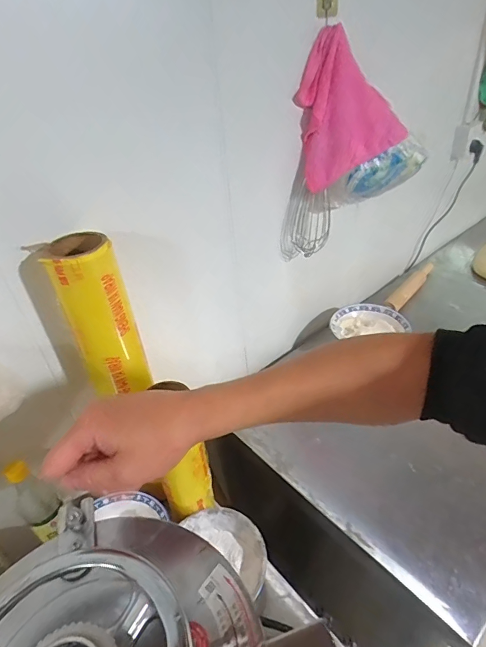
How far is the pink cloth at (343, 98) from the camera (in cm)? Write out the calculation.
Endpoints: (322, 28), (394, 146)
True size ~ 25.8 cm
Size in pixels = sqrt((394 - 322)**2 + (146 - 28)**2) = 138 px
Focal length ~ 400 px
Distance = focal length * true size / size in pixels = 400 * 25.8 / 138 = 74.8 cm
